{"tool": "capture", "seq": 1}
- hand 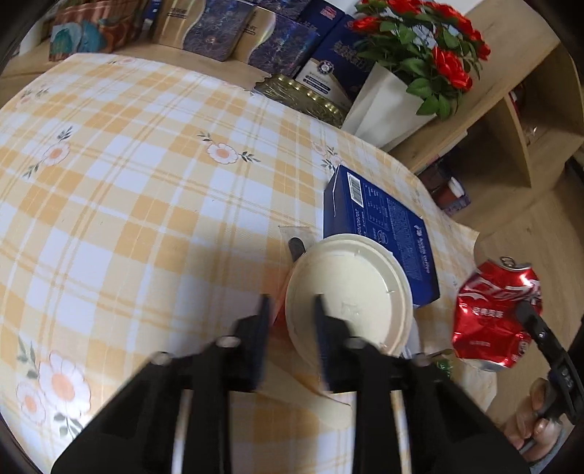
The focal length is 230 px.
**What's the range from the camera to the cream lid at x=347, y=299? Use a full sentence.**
Along the camera's viewing axis, the cream lid at x=347, y=299 is 14.0 centimeters out.

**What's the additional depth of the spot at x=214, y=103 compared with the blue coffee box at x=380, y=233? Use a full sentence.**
From the camera, the spot at x=214, y=103 is more distant than the blue coffee box at x=380, y=233 by 3.4 centimeters.

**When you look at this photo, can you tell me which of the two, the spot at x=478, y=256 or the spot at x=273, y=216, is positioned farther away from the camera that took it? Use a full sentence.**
For the spot at x=478, y=256 versus the spot at x=273, y=216, the deeper object is the spot at x=478, y=256.

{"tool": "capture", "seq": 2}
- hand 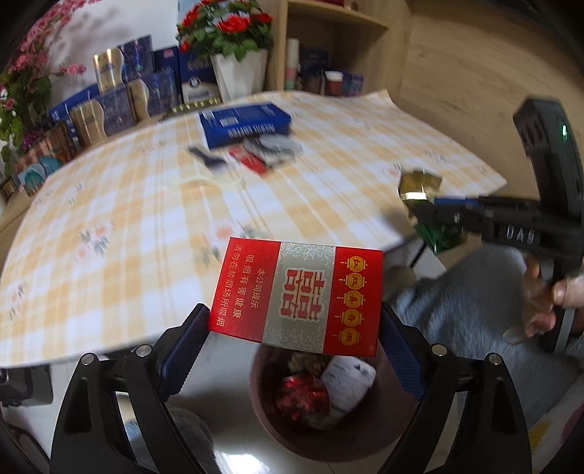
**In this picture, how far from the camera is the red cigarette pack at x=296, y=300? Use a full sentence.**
Looking through the camera, the red cigarette pack at x=296, y=300 is about 10.6 centimeters away.

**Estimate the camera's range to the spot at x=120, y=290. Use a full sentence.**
The range from the camera to the spot at x=120, y=290 is 16.2 centimeters.

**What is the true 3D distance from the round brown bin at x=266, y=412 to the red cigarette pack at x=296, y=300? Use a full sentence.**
The distance from the round brown bin at x=266, y=412 to the red cigarette pack at x=296, y=300 is 23.9 centimeters.

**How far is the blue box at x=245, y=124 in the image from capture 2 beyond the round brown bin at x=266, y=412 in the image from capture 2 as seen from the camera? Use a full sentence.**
The camera's distance to the blue box at x=245, y=124 in the image from capture 2 is greater than its distance to the round brown bin at x=266, y=412 in the image from capture 2 by 8.2 centimeters.

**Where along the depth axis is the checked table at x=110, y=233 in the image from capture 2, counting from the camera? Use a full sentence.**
Measured from the camera, the checked table at x=110, y=233 in the image from capture 2 is 20.5 centimeters away.

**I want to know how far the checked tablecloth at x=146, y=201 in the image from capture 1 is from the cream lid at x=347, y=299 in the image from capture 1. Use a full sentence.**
The direct distance between the checked tablecloth at x=146, y=201 in the image from capture 1 and the cream lid at x=347, y=299 in the image from capture 1 works out to 15.6 centimeters.

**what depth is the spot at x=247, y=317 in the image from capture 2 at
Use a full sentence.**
The spot at x=247, y=317 in the image from capture 2 appears at a camera distance of 10.6 centimeters.

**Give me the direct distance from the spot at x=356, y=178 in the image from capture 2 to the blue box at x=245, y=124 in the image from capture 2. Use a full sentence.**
The Euclidean distance from the spot at x=356, y=178 in the image from capture 2 to the blue box at x=245, y=124 in the image from capture 2 measures 19.1 centimeters.

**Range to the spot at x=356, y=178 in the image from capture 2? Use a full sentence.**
The z-distance from the camera to the spot at x=356, y=178 in the image from capture 2 is 29.3 centimeters.

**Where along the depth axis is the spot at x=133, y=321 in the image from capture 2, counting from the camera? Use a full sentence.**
The distance from the camera to the spot at x=133, y=321 in the image from capture 2 is 14.5 centimeters.

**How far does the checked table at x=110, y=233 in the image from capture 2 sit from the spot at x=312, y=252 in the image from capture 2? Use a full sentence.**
The vector from the spot at x=312, y=252 in the image from capture 2 to the checked table at x=110, y=233 in the image from capture 2 has a length of 24.4 centimeters.

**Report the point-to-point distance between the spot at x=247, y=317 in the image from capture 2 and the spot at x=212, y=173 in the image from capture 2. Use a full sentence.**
The vector from the spot at x=247, y=317 in the image from capture 2 to the spot at x=212, y=173 in the image from capture 2 has a length of 23.9 centimeters.

